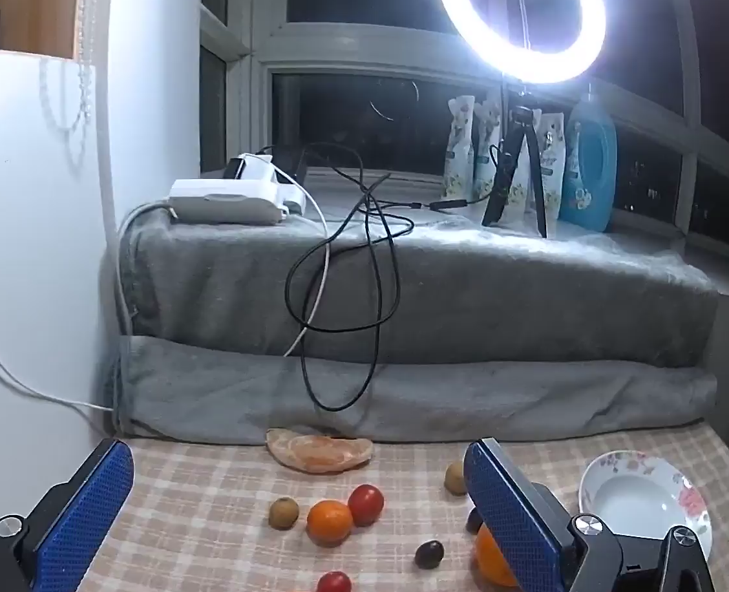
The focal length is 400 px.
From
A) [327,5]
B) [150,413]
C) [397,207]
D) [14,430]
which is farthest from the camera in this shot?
[327,5]

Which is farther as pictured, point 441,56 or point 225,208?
point 441,56

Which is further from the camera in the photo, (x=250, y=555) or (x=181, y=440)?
(x=181, y=440)

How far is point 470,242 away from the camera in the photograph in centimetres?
40.5

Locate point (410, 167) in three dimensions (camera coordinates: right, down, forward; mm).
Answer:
(146, -382, 1146)

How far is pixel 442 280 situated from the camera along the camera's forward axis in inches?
15.87

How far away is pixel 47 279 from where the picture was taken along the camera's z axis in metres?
0.263

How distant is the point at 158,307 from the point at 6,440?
0.727ft

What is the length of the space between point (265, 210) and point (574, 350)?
399 millimetres

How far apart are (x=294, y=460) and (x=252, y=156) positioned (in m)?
0.343

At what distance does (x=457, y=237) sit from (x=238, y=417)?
29.4 cm

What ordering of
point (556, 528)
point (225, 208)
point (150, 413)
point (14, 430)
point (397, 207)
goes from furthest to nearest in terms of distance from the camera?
point (397, 207) > point (225, 208) > point (150, 413) > point (14, 430) > point (556, 528)

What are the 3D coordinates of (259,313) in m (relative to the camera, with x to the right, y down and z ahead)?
(-0.109, 0.018, 0.406)

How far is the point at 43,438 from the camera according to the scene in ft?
0.803

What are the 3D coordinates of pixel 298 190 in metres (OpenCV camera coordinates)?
(-0.074, -0.125, 0.454)

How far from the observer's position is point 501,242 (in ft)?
1.381

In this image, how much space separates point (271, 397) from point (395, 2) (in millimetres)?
1091

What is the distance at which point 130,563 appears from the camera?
219 millimetres

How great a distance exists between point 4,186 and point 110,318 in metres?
0.210

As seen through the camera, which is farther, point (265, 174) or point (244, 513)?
point (265, 174)

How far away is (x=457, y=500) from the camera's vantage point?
33.2 centimetres

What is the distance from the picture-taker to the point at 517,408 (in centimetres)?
40.9

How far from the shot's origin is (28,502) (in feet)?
0.667
